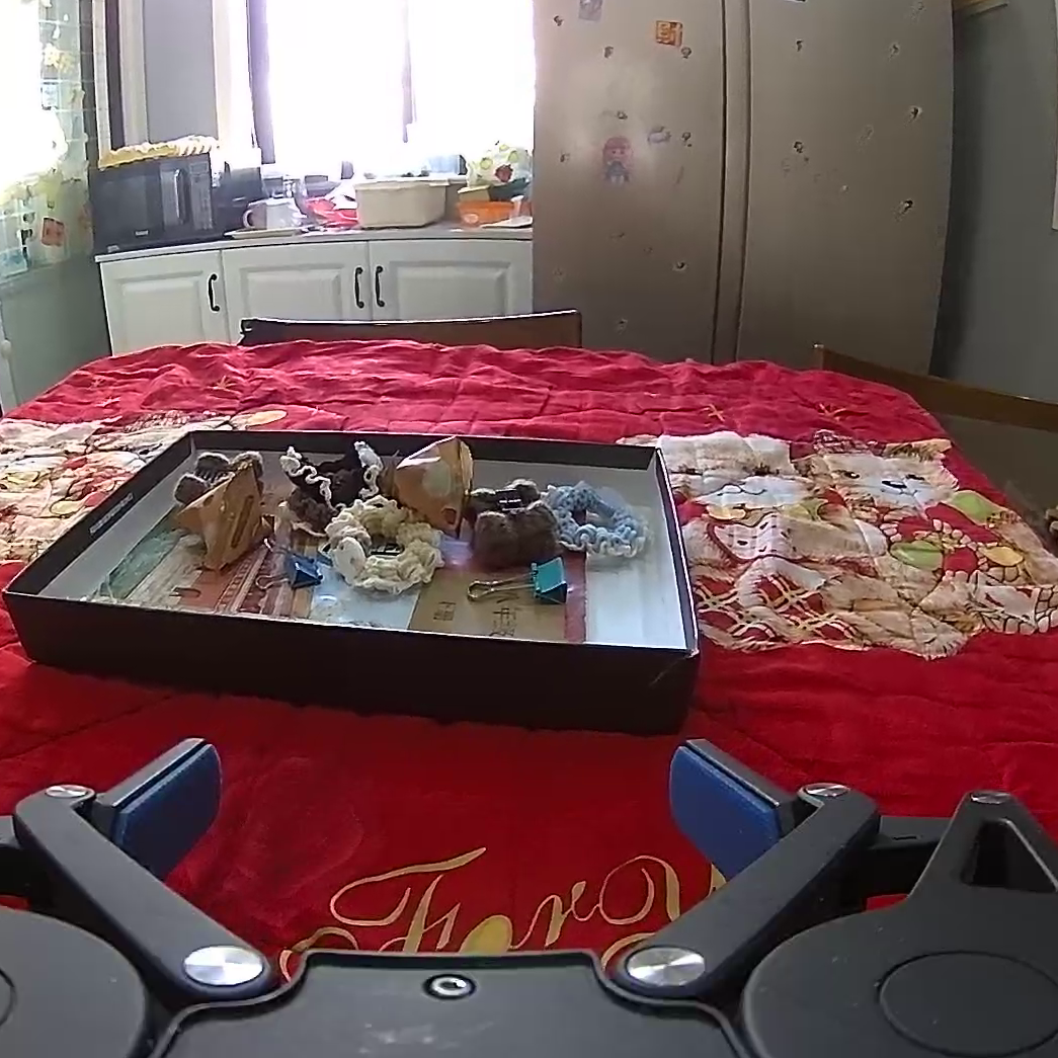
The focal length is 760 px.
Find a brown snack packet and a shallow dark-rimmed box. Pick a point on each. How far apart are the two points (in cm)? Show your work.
Brown snack packet: pixel (432, 481), depth ≈ 40.1 cm
Shallow dark-rimmed box: pixel (624, 659), depth ≈ 27.8 cm
Gap across the image ≈ 10.9 cm
Depth gap = 40.1 - 27.8 = 12.3 cm
Total distance = √(gap across the image² + depth gap²) = √(10.9² + 12.3²) = 16.4 cm
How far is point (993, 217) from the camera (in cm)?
111.7
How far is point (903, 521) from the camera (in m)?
0.45
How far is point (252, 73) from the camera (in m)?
2.10
